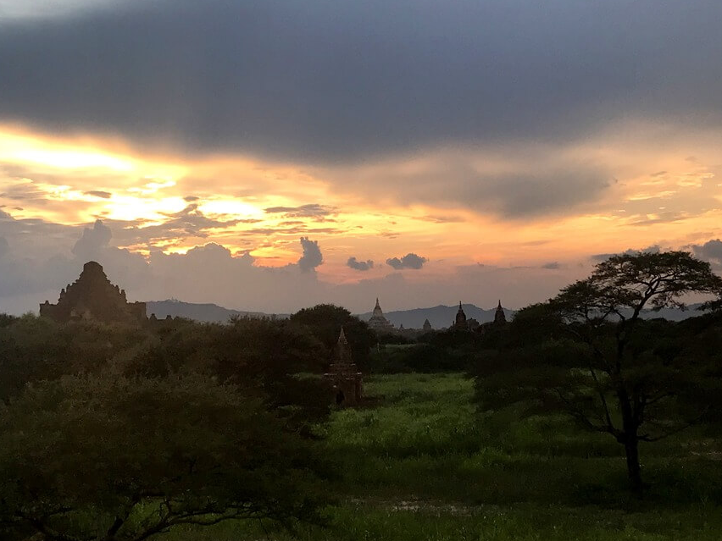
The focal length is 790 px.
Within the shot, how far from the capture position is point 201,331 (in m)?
33.6

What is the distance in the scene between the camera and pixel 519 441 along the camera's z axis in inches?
1286

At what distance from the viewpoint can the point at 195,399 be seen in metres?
14.2

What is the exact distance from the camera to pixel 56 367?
1507 inches

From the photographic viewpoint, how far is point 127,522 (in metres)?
21.7

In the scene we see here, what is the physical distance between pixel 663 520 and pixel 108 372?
48.7 feet

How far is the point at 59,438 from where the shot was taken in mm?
12968

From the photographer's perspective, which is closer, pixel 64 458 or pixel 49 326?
pixel 64 458

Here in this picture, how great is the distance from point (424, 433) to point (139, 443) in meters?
22.5

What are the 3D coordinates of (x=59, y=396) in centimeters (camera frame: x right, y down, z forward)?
(-582, 244, 1538)

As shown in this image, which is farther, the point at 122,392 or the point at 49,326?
the point at 49,326

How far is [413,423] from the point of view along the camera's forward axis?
38.7m

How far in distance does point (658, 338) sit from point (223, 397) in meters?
20.5

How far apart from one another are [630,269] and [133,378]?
15.8 m

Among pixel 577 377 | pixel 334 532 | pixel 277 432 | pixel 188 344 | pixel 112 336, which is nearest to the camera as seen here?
pixel 277 432

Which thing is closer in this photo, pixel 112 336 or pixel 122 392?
pixel 122 392

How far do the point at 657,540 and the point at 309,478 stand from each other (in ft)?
27.5

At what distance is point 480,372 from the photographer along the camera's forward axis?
34.2m

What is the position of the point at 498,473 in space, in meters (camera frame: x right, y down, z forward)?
(4.92, 7.26, 28.10)

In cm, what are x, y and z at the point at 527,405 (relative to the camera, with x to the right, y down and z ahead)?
(618, 504, 2920)

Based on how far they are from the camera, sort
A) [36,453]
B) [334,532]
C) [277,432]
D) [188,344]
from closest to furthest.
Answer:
1. [36,453]
2. [277,432]
3. [334,532]
4. [188,344]

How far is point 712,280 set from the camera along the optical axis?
24089mm

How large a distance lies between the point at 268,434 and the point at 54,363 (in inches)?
1063
